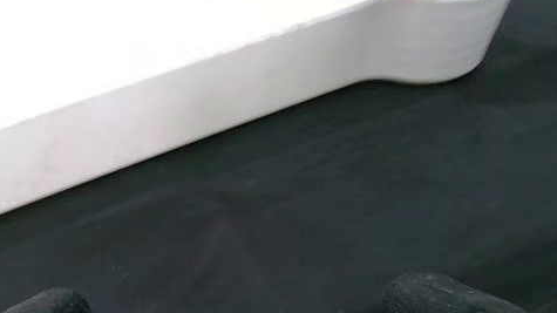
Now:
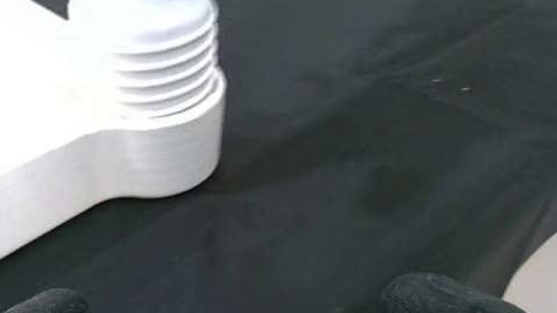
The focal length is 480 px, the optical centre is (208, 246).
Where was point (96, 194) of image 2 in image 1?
[361, 70]
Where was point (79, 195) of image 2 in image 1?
[345, 67]
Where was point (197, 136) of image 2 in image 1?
[478, 20]
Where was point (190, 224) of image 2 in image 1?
[448, 111]
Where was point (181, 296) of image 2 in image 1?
[441, 168]
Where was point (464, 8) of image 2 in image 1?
out of view
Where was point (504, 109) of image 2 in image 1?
out of view
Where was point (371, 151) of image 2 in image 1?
out of view
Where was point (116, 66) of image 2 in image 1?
out of view
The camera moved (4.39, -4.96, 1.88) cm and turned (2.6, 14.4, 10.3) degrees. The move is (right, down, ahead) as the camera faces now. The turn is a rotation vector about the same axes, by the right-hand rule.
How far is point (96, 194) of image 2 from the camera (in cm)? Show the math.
In image 1: (361, 70)
Lens distortion: small
With the camera's turn undone = (361, 70) rotated by (-2.6, -14.4, -10.3) degrees = (205, 88)
Parallax in x = 205 - 96 = 109 px
Pixels from centre = 205 - 208 = -3 px
Depth = (focal length * move right - pixels from centre * move ahead) / parallax = (480 * 4.39 - (-3) * 1.88) / 109 = (2107.2 - (-5.64)) / 109 = 2112.84 / 109 = 19.4 cm
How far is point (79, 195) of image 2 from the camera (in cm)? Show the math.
In image 1: (345, 67)
Lens distortion: small
With the camera's turn undone = (345, 67) rotated by (-2.6, -14.4, -10.3) degrees = (190, 86)
Parallax in x = 190 - 79 = 111 px
Pixels from centre = 190 - 208 = -18 px
Depth = (focal length * move right - pixels from centre * move ahead) / parallax = (480 * 4.39 - (-18) * 1.88) / 111 = (2107.2 - (-33.84)) / 111 = 2141.04 / 111 = 19.3 cm
